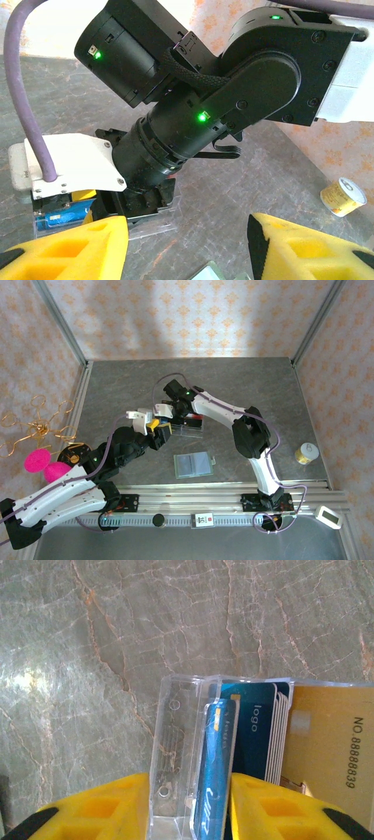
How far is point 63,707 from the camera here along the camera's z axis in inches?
6.17

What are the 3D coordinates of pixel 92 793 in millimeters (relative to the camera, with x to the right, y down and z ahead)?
(-31, 30, 72)

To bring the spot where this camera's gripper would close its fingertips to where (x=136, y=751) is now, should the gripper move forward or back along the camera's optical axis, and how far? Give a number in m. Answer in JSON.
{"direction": "forward", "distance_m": 0.067}

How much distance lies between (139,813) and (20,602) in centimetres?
16.2

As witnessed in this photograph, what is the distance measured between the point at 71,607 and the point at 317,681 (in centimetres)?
18.4

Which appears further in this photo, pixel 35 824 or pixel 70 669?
pixel 70 669

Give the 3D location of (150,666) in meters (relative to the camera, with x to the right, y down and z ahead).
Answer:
(-0.028, -0.022, 0.160)

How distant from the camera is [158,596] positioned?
0.160 meters

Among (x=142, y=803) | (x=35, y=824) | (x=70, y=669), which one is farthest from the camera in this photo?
(x=70, y=669)

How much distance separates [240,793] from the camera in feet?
0.247

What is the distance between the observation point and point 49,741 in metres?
0.156

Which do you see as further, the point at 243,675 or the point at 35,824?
the point at 243,675

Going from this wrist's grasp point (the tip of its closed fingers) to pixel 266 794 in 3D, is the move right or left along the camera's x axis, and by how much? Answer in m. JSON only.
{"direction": "right", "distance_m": 0.024}

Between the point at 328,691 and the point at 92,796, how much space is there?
0.101 meters

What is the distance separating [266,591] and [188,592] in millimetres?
57

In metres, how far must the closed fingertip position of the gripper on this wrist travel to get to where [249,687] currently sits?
0.053

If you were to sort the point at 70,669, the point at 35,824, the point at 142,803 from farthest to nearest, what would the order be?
the point at 70,669 > the point at 142,803 > the point at 35,824

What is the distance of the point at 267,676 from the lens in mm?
166

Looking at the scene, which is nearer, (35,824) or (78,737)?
(35,824)

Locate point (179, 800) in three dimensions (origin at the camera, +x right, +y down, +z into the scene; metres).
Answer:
(-0.007, 0.073, 0.163)

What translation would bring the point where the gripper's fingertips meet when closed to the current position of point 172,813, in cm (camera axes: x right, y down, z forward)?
(-1.2, 4.7, 6.9)

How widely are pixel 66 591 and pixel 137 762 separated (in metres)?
0.128

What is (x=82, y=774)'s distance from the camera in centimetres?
15.8

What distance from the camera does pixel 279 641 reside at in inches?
6.56

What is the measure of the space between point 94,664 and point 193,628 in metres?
0.074

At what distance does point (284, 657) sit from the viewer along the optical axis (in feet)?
0.548

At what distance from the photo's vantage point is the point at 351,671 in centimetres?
17.1
